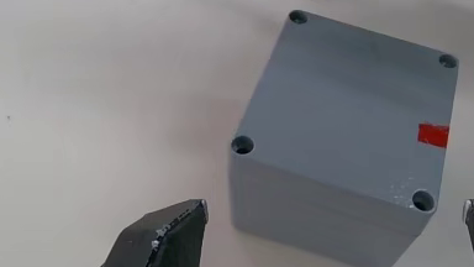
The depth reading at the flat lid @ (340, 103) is 17.5 cm.
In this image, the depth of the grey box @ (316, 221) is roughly 18.0 cm.
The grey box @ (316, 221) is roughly 7.0 cm across.
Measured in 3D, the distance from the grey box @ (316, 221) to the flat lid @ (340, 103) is 4.4 cm.
